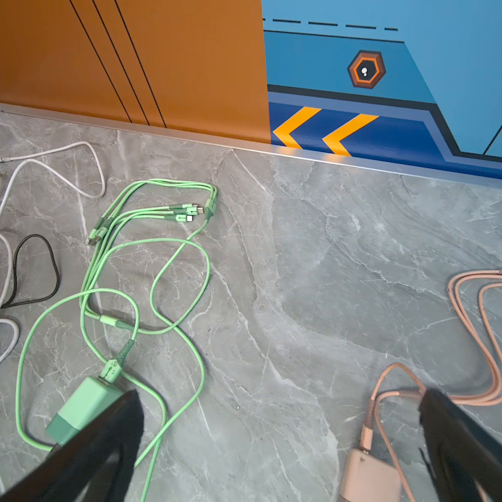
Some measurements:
Based on this wrist cam shot, is the pink plug at x=366, y=477 left of where the TCP is now? Answer yes or no. no
How far ahead of your fingertips is the pink plug at x=366, y=477, counting only the way the gripper faces? I need it in centimeters. Around 5.7cm to go.
